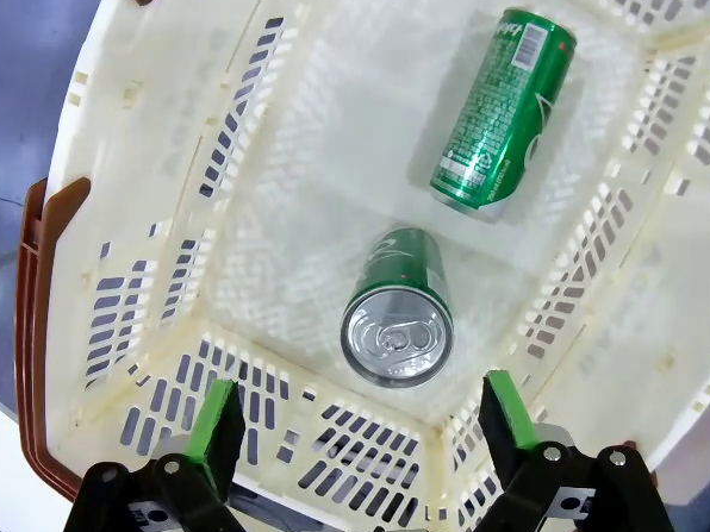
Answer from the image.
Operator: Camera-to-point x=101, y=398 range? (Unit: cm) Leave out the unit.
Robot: 21.8
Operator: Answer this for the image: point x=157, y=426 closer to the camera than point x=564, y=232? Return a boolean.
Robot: True
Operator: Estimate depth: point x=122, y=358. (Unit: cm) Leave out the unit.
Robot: 23.6
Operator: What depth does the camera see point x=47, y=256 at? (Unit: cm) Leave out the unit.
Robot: 12.7
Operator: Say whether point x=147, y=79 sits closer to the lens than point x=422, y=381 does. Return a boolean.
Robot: True
